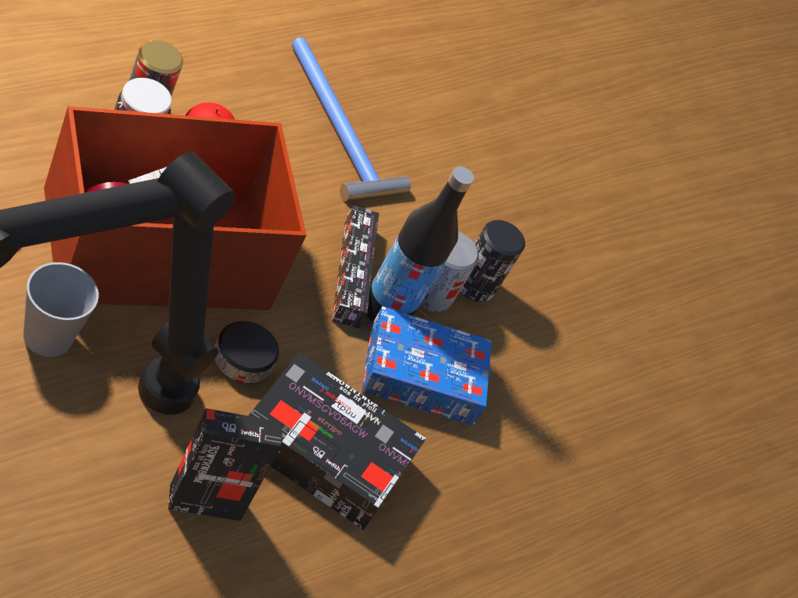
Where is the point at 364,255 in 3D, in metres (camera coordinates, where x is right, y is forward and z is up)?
(-0.050, 2.481, 0.064)

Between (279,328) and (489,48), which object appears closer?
(279,328)

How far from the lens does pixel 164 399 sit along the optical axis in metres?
2.21

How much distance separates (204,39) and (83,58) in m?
0.21

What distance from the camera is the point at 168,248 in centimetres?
224.5

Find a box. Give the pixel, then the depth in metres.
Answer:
(427,366), 2.379 metres

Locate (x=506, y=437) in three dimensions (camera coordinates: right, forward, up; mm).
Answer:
(151, 2417, -195)

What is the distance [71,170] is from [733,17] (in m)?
1.49

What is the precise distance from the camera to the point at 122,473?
216.5cm

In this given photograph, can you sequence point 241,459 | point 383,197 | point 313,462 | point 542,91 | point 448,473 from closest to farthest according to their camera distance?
point 241,459 < point 313,462 < point 448,473 < point 383,197 < point 542,91

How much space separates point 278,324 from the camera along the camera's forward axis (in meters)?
2.40

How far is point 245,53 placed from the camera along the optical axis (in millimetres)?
2706

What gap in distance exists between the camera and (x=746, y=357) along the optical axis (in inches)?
105.59

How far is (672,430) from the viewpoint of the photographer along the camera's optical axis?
253.4cm

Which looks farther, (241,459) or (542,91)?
(542,91)

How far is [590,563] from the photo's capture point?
233.4 centimetres

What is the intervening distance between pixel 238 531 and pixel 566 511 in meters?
0.48

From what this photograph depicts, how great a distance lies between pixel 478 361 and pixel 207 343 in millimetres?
432
